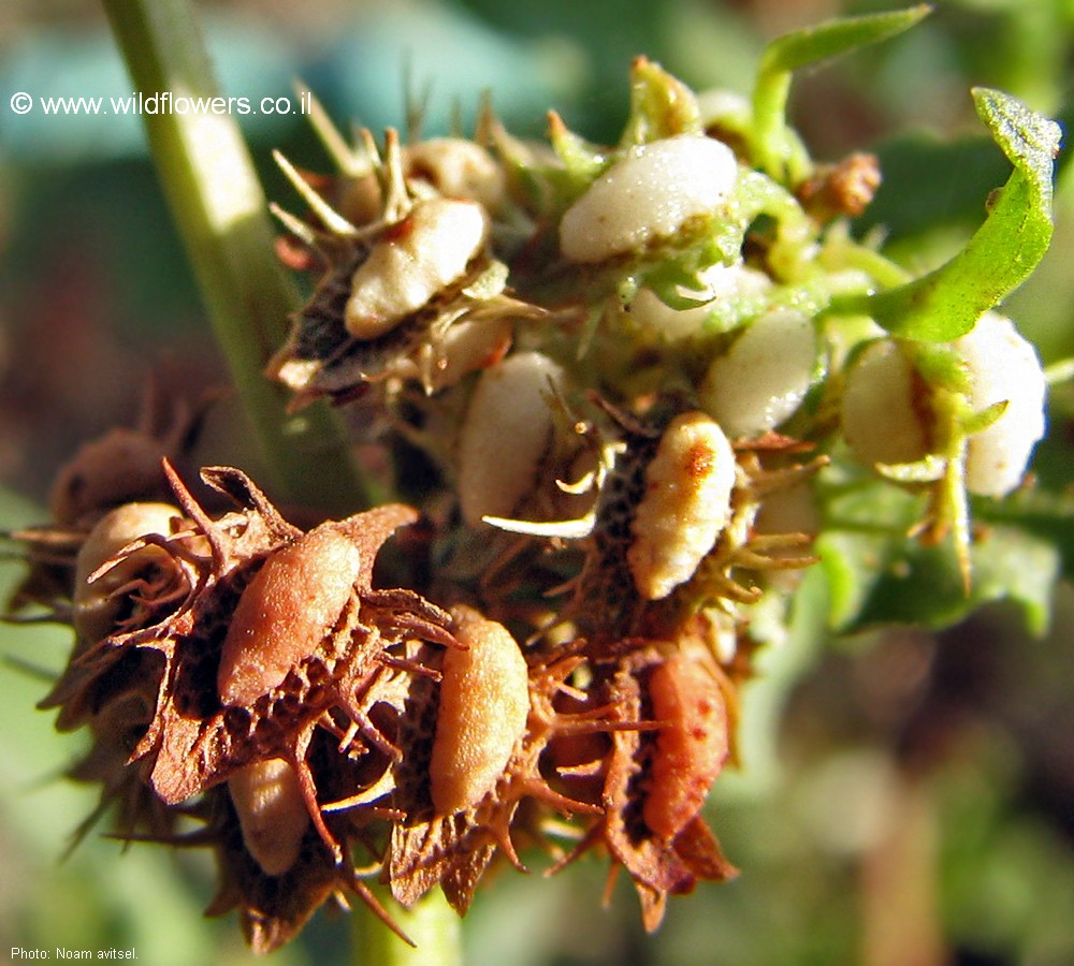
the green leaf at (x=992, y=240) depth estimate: 2 centimeters.
